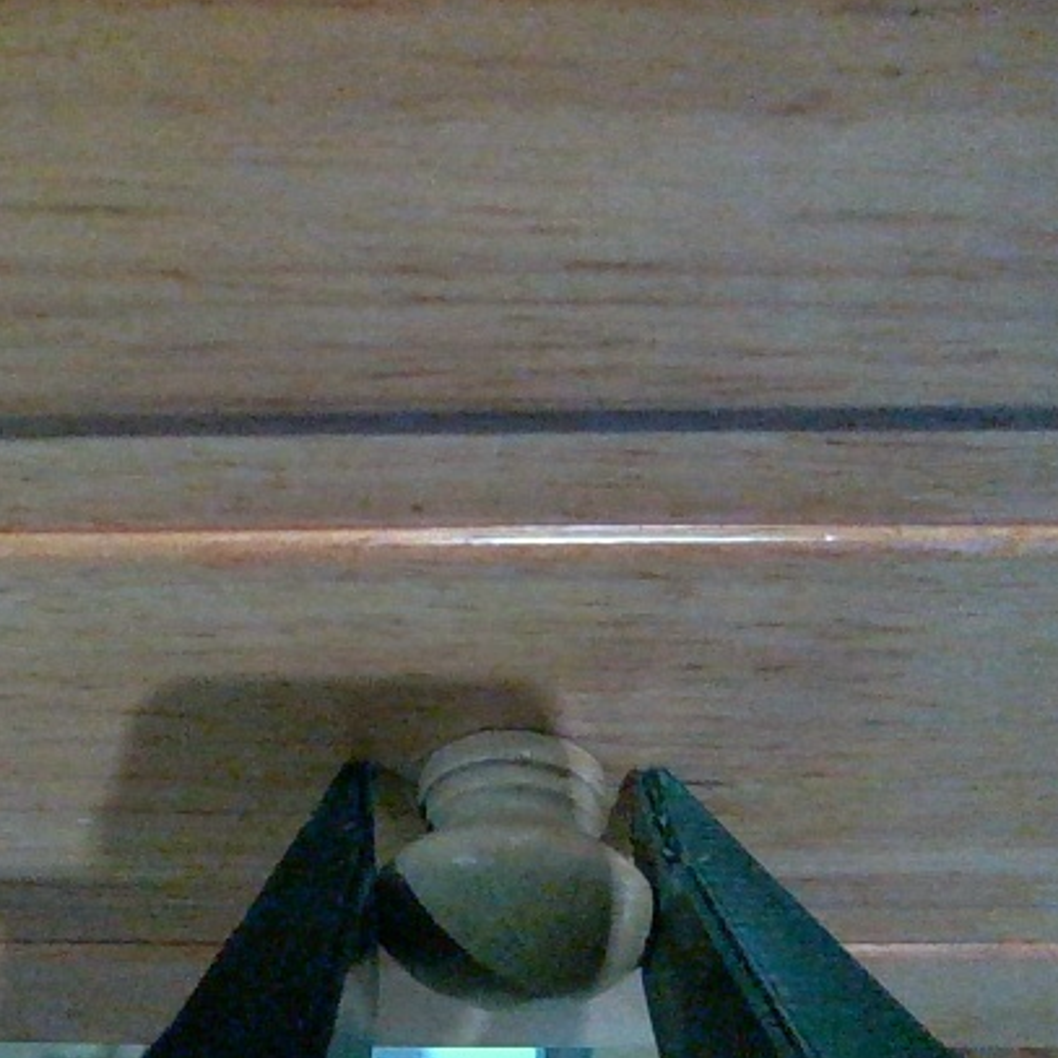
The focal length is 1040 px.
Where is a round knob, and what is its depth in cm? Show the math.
Location: (505, 908)
Edges: (514, 731), (514, 1002)
Size in the image = 1002 - 731 = 271 px
Physical size ≈ 2.3 cm
Distance = focal length · physical size / size in the image = 1040 · 2.3 / 271 = 8.8 cm
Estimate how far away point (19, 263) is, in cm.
6.4
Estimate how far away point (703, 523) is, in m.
0.079
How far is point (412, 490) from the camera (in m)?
0.076
